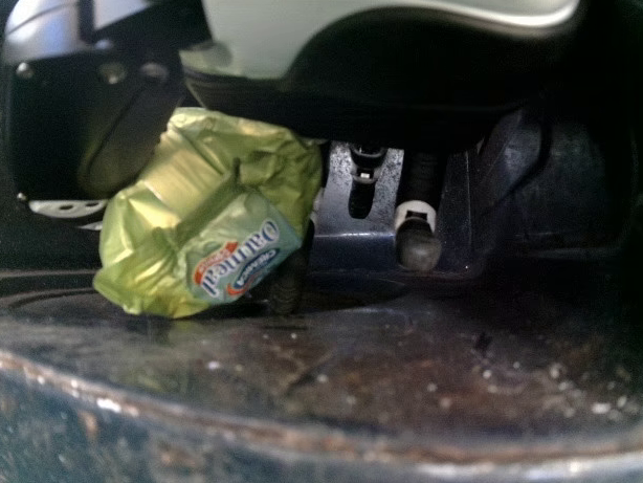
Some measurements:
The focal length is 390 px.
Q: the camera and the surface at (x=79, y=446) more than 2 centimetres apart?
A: yes
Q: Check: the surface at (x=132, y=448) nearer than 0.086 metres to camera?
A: yes
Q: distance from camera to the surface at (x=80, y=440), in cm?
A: It's roughly 4.0 centimetres from the lens.
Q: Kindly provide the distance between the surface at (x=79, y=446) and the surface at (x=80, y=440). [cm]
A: Around 0.1 centimetres, point to point.
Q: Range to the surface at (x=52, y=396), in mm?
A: Somewhere near 42 millimetres.
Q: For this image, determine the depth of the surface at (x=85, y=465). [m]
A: I'd estimate 0.040 metres.
